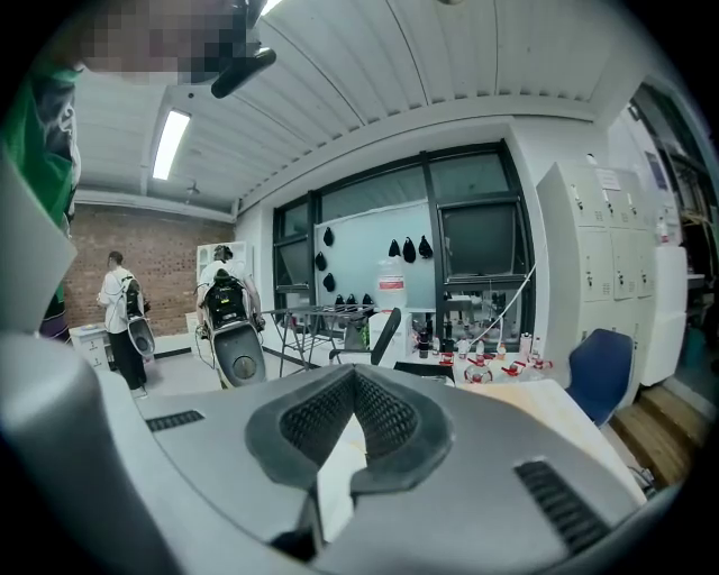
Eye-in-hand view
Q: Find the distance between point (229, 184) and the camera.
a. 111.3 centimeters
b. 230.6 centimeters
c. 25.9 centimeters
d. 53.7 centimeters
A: b
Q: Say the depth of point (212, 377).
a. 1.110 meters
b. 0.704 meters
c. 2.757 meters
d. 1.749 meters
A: d
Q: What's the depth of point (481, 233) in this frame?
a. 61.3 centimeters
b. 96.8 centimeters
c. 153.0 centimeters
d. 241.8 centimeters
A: c
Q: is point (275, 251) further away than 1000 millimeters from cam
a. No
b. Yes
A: b
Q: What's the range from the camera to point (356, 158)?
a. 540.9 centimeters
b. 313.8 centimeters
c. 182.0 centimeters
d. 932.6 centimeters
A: c
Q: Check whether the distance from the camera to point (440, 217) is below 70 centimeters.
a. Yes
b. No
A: b
